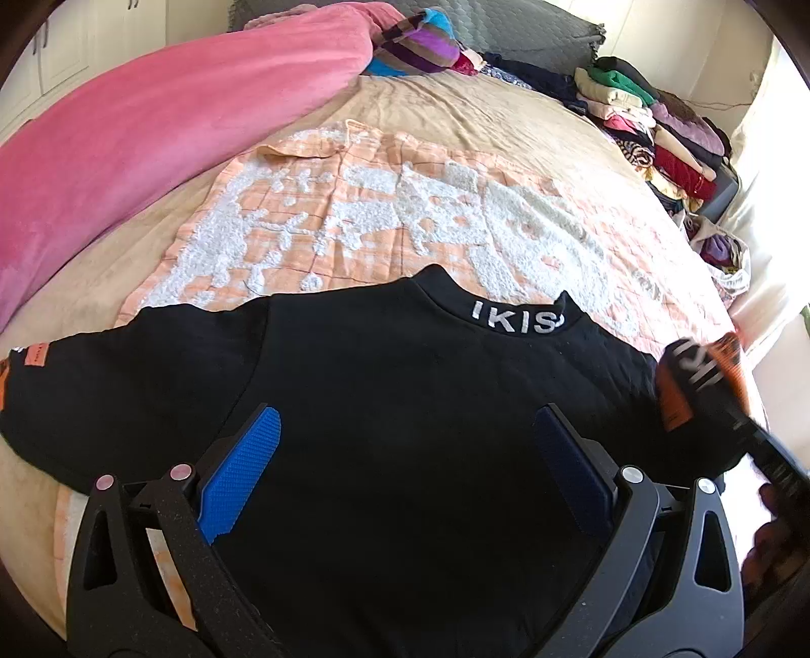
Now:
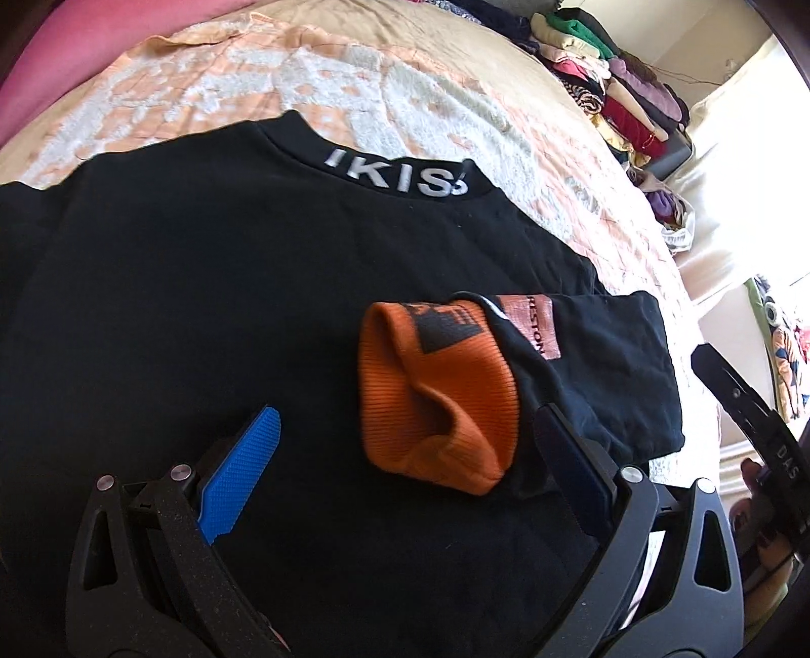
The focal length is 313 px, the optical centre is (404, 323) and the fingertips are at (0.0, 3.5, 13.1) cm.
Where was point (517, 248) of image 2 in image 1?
[599, 360]
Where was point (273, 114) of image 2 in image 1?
[411, 255]
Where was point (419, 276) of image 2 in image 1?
[537, 396]
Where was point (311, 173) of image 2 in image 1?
[462, 325]
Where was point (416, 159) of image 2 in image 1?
[531, 304]
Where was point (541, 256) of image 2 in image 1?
[616, 362]
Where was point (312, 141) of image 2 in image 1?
[459, 295]
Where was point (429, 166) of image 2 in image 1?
[540, 310]
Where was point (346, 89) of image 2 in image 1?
[458, 220]
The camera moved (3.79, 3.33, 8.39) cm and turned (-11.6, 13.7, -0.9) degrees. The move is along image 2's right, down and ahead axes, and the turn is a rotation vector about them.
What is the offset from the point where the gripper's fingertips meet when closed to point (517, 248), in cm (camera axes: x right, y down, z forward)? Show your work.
Same point in image 1: (599, 360)
Lens distortion: too large to triangulate
Estimated depth ≈ 19.5 cm
Right of the camera ≈ 7.5 cm
Down from the camera ≈ -5.0 cm
From the fingertips = (right, down, depth) − fingertips = (7.5, -5.0, 19.5) − (0.0, 3.5, 13.1) = (7.5, -8.5, 6.4) cm
Would closing now pinch that exact spot? no
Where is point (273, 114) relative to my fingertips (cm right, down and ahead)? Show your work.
Same point in image 1: (411, 255)
Lens distortion: too large to triangulate
Estimated depth ≈ 17.7 cm
Right of the camera ≈ -9.6 cm
Down from the camera ≈ -15.4 cm
From the fingertips = (right, down, depth) − fingertips = (-9.6, -15.4, 17.7) − (0.0, 3.5, 13.1) = (-9.6, -18.9, 4.6) cm
Would closing now pinch that exact spot? no
